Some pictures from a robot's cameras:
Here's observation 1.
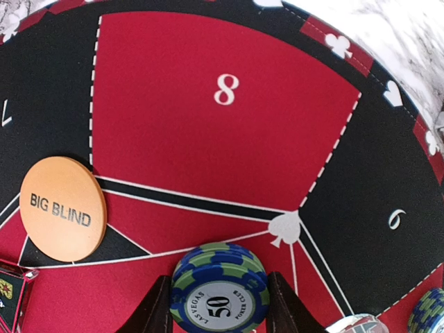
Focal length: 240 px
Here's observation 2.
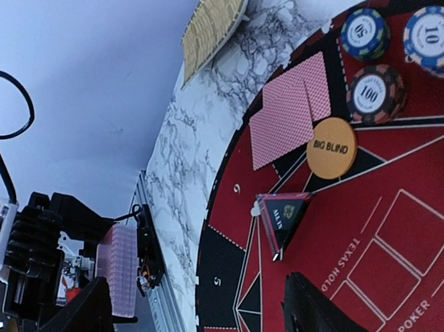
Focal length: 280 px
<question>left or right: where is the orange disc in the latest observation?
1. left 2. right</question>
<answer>2</answer>
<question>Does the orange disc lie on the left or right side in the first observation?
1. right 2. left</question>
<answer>2</answer>
